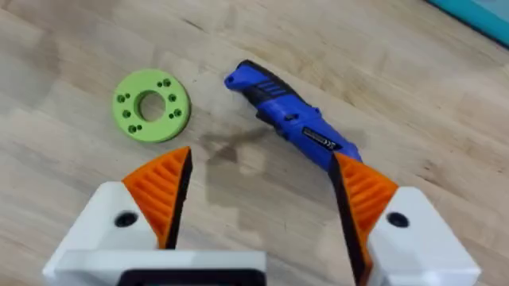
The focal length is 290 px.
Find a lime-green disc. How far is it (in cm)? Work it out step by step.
Position in the image: (151, 106)
Edges: (124, 79), (178, 133)
Span in the image = √((178 − 124)² + (133 − 79)²) = 76 px
Real span ≈ 7.9 cm
Depth = focal length × real span / span in the image = 290 × 7.9 / 76 = 30.1 cm
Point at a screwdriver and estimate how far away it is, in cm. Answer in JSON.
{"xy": [290, 119], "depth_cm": 29.7}
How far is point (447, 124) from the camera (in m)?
0.36
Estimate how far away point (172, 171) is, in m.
0.12
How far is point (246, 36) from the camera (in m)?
0.33
